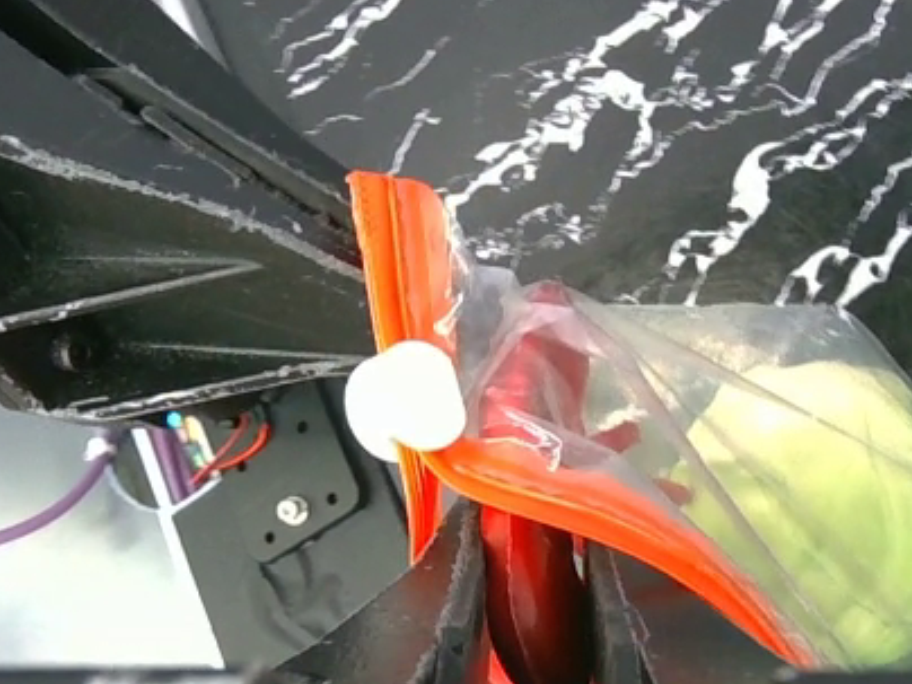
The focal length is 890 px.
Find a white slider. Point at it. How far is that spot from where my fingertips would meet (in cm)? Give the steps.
Where the fingertips would meet: pixel (540, 518), depth ≈ 14.9 cm
White slider: pixel (402, 393), depth ≈ 11.7 cm
Ahead = object depth - fingertip depth = 11.7 - 14.9 = -3.2 cm
Right of the fingertips ≈ -1.8 cm
Down from the fingertips ≈ -2.0 cm
Total distance = sqrt(ahead^2 + right^2 + down^2) = sqrt((-3.2)^2 + (-1.8)^2 + (-2.0)^2) = 4.2 cm
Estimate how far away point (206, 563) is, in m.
0.453
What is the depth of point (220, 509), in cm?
45.5
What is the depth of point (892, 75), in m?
0.370
